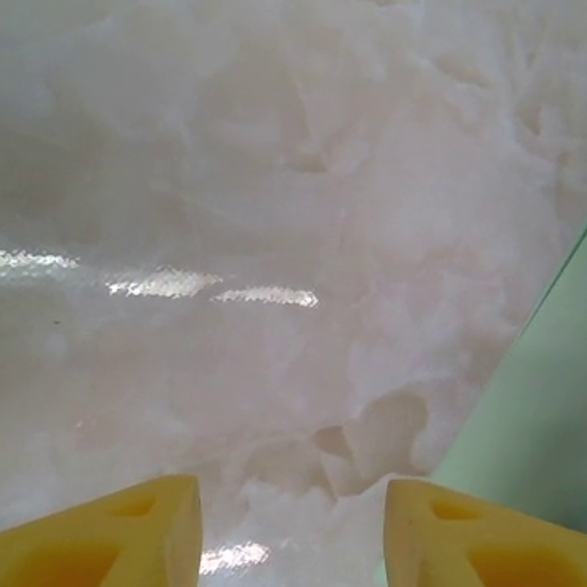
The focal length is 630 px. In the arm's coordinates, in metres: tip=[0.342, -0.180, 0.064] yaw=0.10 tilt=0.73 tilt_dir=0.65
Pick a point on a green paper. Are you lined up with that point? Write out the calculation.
Green paper: pixel (550, 440)
Where the gripper would land if lowered vertically: (147, 418)
Gap right in the picture ~ 0.145 m
Gap up in the picture ~ -0.034 m
Picture right, in the arm's axes = (cos(yaw), sin(yaw)) = (cos(0.10), sin(0.10)) = (0.995, 0.100)
Picture up, in the arm's axes = (-sin(yaw), cos(yaw)) = (-0.100, 0.995)
Move = gap right * picture right + gap up * picture up = 0.145 * (0.995, 0.100) + (-0.034) * (-0.100, 0.995) = (0.148, -0.019) m
Goal = tip + move = (0.342, -0.180) + (0.148, -0.019) = (0.490, -0.199) m
Length of the move = sqrt(0.148**2 + (-0.019)**2) = 0.149 m
Lined up (within 0.02 m)? 0.149 >= 0.02, so no
